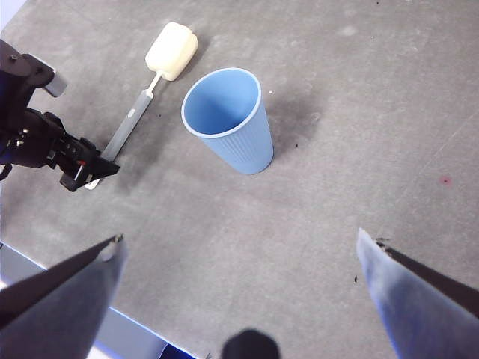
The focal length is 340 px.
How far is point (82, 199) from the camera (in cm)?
47.2
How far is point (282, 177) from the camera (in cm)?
39.2
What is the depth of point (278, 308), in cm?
8.9
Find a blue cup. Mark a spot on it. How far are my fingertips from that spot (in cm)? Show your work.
Where the fingertips would meet: at (245, 243), depth ≈ 13.4 cm
Blue cup: at (223, 111), depth ≈ 38.5 cm
Forward = object depth - fingertip depth = 38.5 - 13.4 = 25.1 cm
Right of the fingertips ≈ -2.5 cm
Down from the fingertips ≈ -10.2 cm
Total distance = sqrt(forward^2 + right^2 + down^2) = sqrt(25.1^2 + (-2.5)^2 + (-10.2)^2) = 27.2 cm
